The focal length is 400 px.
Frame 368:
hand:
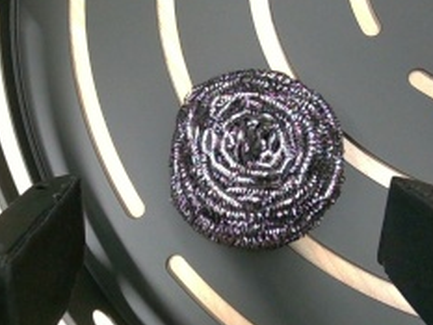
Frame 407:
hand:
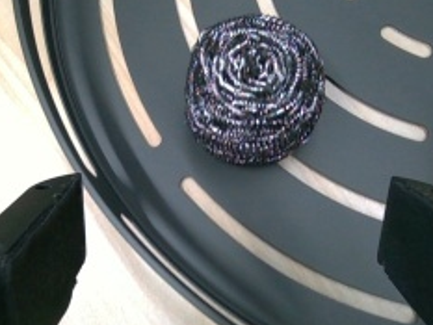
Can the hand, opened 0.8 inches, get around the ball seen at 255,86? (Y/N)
N

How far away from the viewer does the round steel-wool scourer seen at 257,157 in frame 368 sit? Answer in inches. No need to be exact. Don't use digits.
Five inches

